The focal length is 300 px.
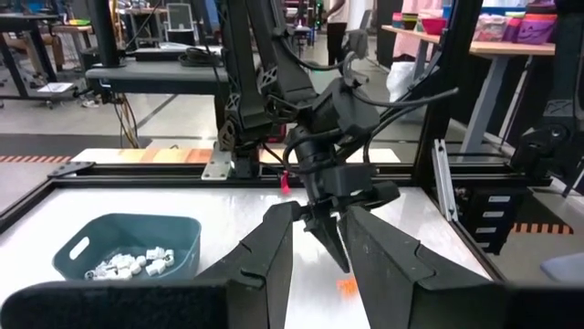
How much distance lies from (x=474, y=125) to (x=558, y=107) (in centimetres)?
182.4

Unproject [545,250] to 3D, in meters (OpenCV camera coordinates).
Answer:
(1.342, 0.447, 1.566)

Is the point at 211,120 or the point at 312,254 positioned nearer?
the point at 312,254

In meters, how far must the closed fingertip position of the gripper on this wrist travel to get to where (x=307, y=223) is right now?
0.271

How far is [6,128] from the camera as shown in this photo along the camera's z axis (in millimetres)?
2807

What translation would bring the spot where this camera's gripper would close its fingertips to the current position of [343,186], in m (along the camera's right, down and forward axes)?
(0.045, 0.003, 0.226)

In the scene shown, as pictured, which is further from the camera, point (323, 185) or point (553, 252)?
point (553, 252)

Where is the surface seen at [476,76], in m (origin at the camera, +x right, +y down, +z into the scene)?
(1.392, -0.694, 2.239)

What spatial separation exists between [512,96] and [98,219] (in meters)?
2.928

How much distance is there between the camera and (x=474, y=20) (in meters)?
0.446

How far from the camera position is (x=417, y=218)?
1.657 ft

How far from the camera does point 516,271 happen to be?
1436 millimetres

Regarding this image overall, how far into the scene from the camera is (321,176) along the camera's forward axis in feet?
1.212

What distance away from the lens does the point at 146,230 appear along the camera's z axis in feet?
1.333

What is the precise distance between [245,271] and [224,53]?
19.25 inches

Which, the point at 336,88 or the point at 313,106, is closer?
the point at 336,88

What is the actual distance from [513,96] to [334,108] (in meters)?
2.737

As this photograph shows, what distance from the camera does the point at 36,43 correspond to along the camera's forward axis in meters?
3.428

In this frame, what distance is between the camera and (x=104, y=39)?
813mm

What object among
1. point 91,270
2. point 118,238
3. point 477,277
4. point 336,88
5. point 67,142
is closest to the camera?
point 477,277

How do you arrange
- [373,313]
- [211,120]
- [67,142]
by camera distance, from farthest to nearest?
[211,120] → [67,142] → [373,313]

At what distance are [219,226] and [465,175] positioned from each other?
0.499 meters

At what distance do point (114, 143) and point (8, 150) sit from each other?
2.658 feet

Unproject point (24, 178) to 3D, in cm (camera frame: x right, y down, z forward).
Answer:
(-192.6, 8.1, 208.1)

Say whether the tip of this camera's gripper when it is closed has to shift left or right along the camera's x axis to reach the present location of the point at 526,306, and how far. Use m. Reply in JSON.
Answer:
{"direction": "right", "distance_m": 0.018}

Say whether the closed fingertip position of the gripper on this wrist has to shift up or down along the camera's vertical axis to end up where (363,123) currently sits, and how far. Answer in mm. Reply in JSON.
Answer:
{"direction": "up", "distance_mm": 69}

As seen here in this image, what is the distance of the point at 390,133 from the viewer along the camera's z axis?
9.407ft
